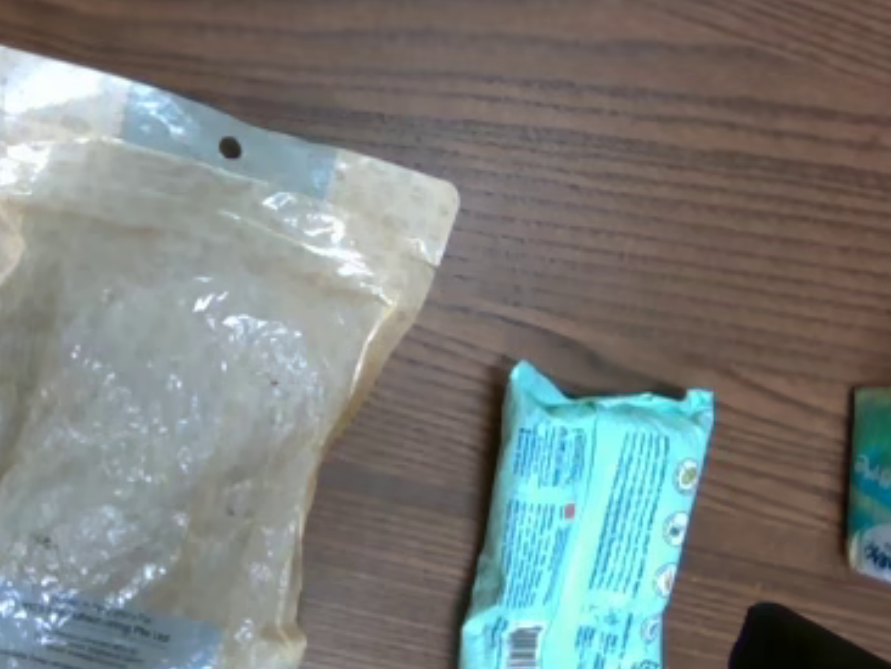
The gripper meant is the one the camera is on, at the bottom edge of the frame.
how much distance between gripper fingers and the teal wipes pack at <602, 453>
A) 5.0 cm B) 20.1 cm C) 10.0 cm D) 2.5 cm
B)

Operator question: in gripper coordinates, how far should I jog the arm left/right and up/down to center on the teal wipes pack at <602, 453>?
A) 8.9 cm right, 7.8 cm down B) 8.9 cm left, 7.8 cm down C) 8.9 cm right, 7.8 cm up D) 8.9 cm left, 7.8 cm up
A)

